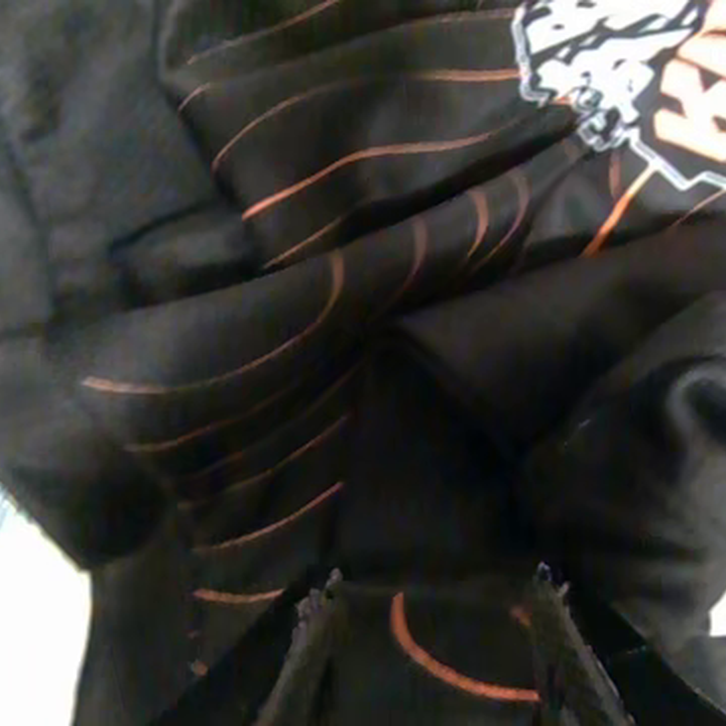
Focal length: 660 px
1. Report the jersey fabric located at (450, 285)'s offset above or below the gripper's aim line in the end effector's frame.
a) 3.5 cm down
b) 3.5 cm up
b
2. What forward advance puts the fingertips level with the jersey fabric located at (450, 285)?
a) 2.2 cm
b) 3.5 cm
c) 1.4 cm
b
